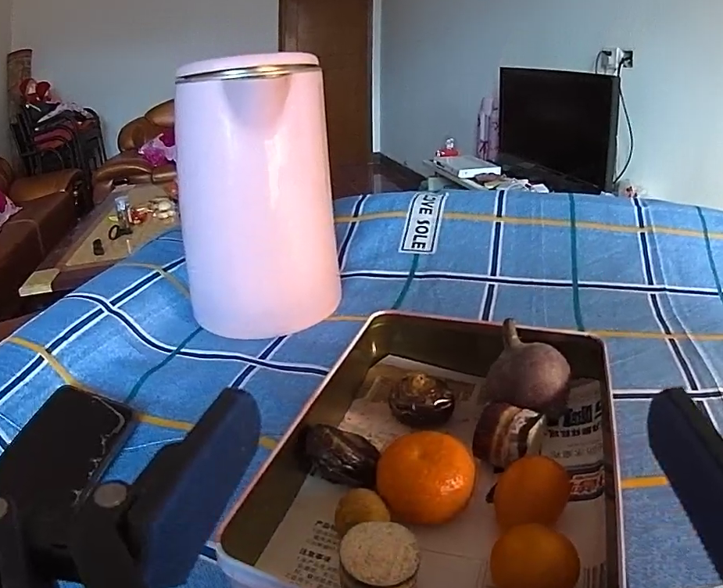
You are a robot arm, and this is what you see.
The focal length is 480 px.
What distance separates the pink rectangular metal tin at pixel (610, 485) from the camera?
18 centimeters

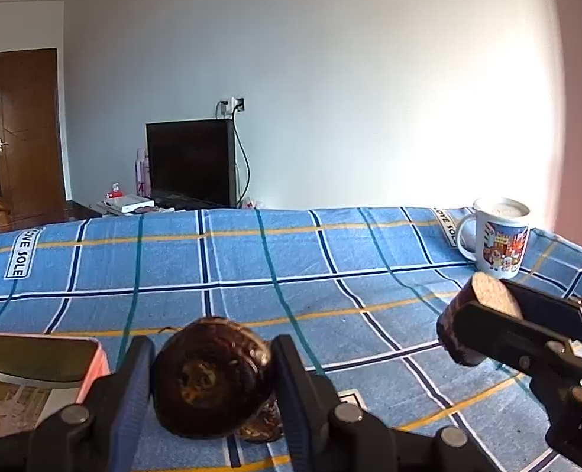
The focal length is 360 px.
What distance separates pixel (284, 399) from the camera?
9 centimeters

